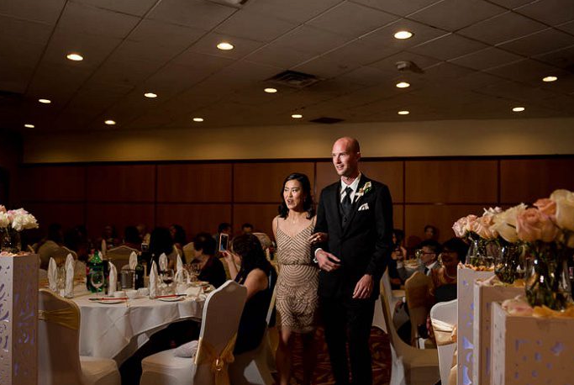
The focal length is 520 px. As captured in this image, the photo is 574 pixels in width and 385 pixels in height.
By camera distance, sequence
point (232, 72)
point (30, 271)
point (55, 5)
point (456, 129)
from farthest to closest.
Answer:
point (456, 129), point (232, 72), point (55, 5), point (30, 271)

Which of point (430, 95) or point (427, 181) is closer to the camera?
point (430, 95)

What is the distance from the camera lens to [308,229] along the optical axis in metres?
3.26

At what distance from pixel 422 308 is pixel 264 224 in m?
6.42

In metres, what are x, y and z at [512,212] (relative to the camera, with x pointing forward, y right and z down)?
(1.45, 0.63, 0.06)

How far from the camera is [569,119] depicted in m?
9.13

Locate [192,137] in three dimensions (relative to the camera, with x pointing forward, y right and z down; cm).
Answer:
(1076, -196, -113)

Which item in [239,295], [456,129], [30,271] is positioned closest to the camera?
[30,271]

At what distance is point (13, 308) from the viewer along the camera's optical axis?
2421mm

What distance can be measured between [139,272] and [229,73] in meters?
3.19

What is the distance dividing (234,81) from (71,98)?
2.80 m

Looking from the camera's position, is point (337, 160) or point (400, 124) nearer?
point (337, 160)

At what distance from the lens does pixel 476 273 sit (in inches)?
76.7

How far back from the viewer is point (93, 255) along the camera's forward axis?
4.29m

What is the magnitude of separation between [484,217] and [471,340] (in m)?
0.46

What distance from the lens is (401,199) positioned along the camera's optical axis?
32.5 ft

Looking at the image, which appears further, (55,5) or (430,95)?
(430,95)

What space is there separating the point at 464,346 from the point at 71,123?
31.7 ft

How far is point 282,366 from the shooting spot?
10.9 feet

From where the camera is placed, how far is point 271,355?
4239mm

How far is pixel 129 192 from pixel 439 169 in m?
6.39

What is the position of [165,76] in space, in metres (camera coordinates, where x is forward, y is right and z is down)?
(6.64, -1.54, -1.46)

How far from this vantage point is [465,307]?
195 centimetres
